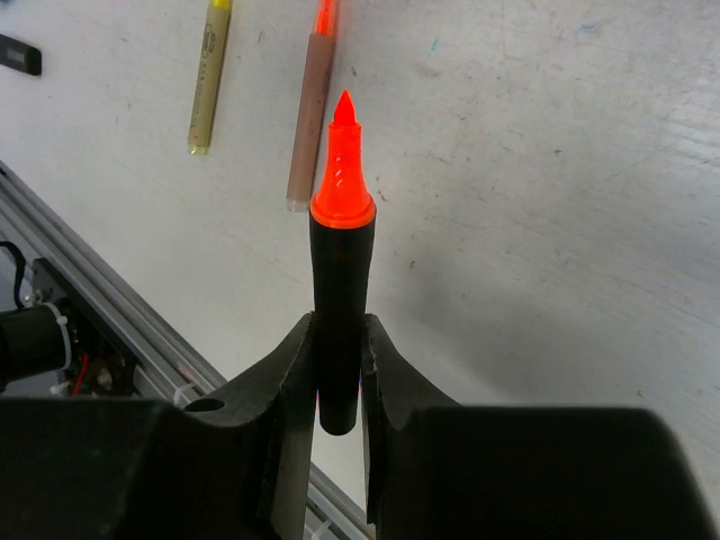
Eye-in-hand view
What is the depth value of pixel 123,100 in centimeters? Approximately 31.9 cm
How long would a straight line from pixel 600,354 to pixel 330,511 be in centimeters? Approximately 17.9 cm
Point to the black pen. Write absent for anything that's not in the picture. 339,291
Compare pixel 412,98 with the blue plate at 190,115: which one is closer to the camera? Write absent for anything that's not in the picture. absent
